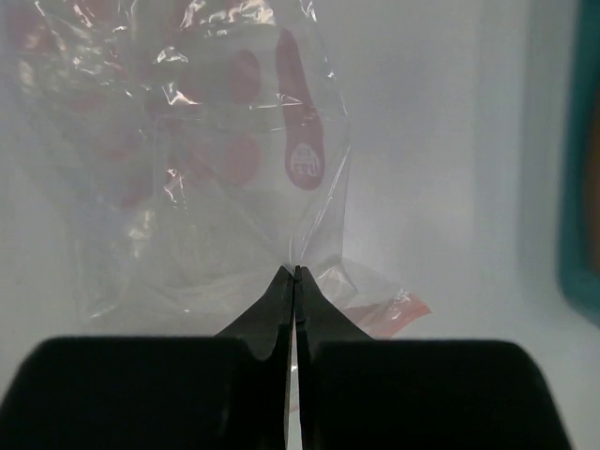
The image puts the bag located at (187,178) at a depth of 26 centimetres.
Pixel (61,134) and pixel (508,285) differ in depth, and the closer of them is pixel (61,134).
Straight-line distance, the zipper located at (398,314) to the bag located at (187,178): 20 centimetres.
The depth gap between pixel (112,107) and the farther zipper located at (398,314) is 5 centimetres.
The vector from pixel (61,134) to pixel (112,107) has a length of 4 centimetres.
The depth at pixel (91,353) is 3 centimetres.
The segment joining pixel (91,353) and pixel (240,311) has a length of 26 centimetres.
